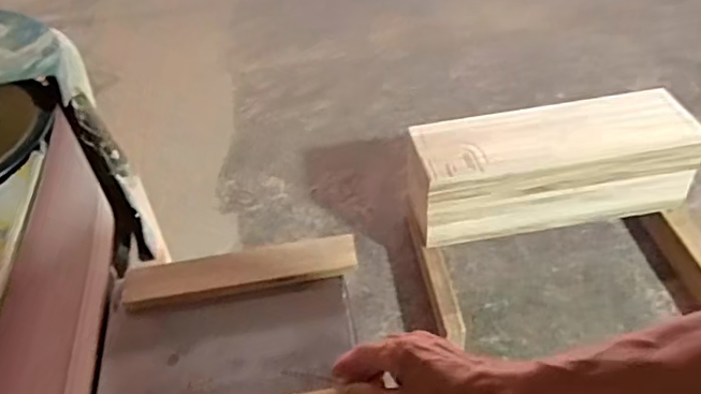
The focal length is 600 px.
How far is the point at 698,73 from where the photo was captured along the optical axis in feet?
6.372

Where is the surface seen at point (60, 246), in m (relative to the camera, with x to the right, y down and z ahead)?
(-0.278, 0.047, 0.573)

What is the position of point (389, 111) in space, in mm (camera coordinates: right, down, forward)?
(134, -298, 2080)

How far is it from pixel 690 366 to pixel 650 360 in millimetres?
23

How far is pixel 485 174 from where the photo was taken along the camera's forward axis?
54.94 inches

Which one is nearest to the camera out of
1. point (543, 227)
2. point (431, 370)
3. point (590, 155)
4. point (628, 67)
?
point (431, 370)

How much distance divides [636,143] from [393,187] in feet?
2.258

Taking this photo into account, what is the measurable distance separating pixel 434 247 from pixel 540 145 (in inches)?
14.36

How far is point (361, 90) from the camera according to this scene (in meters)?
2.196

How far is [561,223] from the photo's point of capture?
1.556 meters

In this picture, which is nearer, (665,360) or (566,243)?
(665,360)

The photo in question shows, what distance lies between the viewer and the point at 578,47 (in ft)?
7.034

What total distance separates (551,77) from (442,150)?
0.850 meters

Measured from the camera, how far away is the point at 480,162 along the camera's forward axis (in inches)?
55.65

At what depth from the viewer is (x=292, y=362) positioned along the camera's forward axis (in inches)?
22.60

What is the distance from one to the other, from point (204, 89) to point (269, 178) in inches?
31.12

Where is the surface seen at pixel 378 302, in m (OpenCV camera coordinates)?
(0.072, 0.274, 1.573)

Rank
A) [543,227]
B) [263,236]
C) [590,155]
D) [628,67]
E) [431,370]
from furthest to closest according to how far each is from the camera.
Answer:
[628,67] > [263,236] > [543,227] > [590,155] > [431,370]

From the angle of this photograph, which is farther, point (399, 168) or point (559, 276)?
point (399, 168)

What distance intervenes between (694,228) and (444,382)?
1.411 metres

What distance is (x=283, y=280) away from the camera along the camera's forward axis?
2.069ft

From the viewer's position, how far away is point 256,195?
185.6 centimetres

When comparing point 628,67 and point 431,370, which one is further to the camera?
point 628,67
